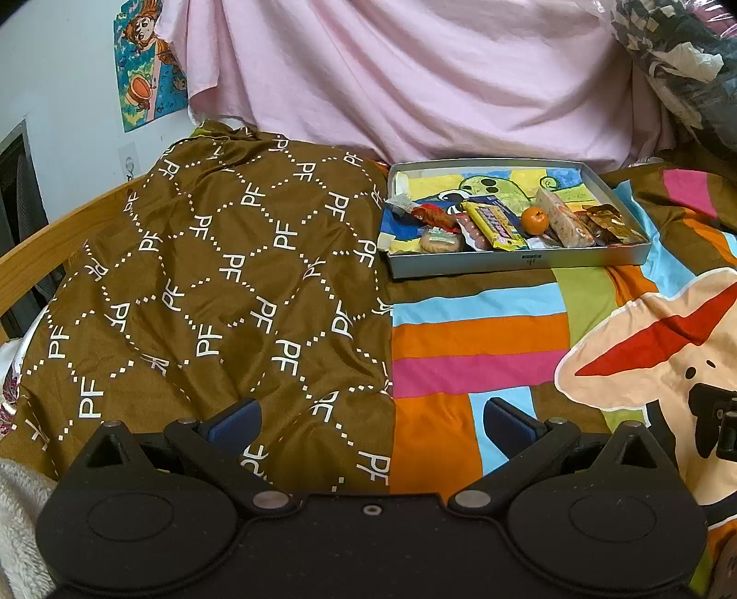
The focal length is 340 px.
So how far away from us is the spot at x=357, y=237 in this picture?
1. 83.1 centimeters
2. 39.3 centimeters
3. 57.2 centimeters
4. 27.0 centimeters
2
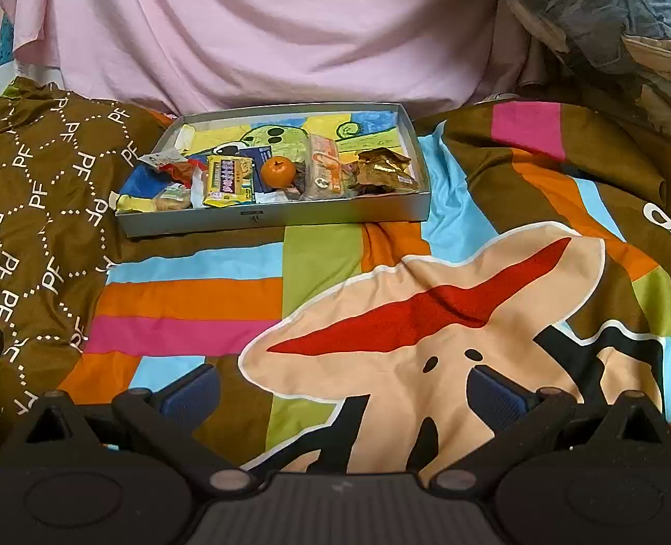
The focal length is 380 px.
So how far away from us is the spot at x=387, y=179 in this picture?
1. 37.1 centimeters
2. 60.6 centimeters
1
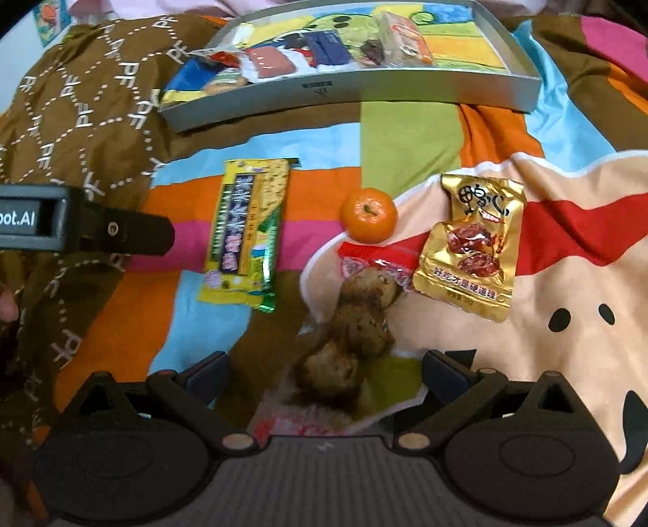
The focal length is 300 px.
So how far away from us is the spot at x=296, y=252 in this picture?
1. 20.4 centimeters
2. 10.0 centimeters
1
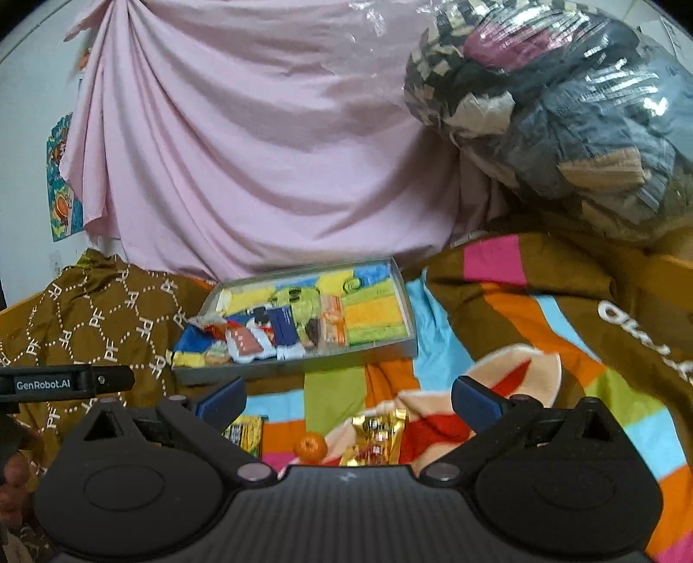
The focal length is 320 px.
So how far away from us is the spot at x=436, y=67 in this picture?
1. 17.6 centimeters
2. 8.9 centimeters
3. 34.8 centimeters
3
